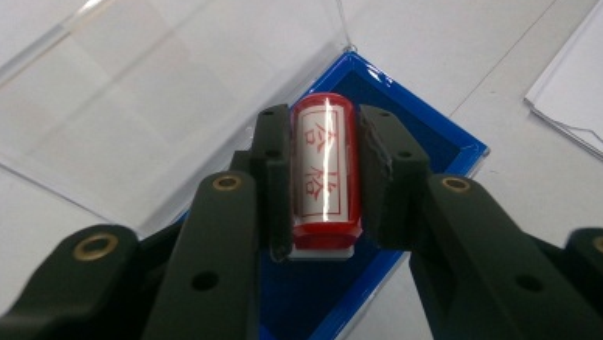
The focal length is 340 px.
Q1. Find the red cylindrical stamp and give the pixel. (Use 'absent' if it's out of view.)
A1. (325,173)

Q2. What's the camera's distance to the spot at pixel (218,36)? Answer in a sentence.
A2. Its depth is about 19.8 cm.

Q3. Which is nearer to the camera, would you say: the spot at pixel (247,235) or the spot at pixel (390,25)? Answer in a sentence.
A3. I'd say the spot at pixel (247,235).

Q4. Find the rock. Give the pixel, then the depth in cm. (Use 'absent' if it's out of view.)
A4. absent

